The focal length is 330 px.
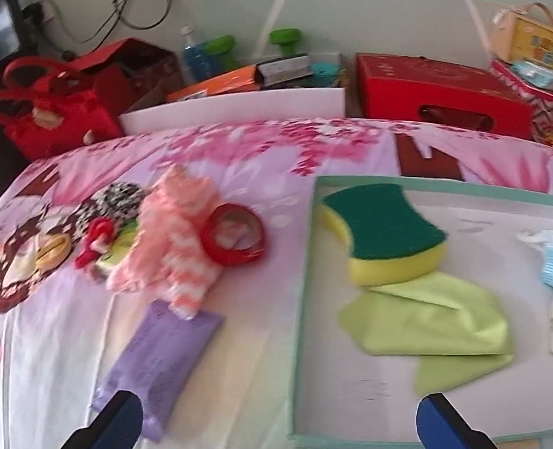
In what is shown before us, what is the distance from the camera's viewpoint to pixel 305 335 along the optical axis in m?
0.215

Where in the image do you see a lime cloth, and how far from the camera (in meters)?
(432, 326), 0.193 meters

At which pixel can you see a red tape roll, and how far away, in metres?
(233, 236), 0.279 metres

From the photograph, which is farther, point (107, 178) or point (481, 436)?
point (107, 178)

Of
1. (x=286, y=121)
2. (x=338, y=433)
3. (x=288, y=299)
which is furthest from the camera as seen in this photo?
(x=286, y=121)

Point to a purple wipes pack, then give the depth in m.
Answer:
(159, 360), 0.192 m

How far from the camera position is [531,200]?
27.1 cm

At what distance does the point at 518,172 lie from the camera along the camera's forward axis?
1.126ft

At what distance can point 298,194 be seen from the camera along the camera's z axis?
341 millimetres

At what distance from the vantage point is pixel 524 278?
222mm

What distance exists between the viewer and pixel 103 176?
1.465 ft

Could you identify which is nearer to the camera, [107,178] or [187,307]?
[187,307]

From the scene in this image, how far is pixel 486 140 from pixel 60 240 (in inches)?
22.54

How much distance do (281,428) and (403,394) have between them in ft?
0.259

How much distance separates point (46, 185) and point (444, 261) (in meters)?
0.577

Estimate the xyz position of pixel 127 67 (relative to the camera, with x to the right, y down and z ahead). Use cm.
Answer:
(-37.0, -42.4, 72.2)

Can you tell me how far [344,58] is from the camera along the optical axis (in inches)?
28.63

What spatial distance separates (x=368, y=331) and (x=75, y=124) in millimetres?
645

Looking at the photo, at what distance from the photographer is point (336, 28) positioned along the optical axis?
0.682m

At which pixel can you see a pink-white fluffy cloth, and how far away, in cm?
(171, 236), 23.5 cm

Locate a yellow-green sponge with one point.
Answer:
(381, 233)

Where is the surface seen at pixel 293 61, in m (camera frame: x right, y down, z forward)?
(0.030, -0.312, 0.570)
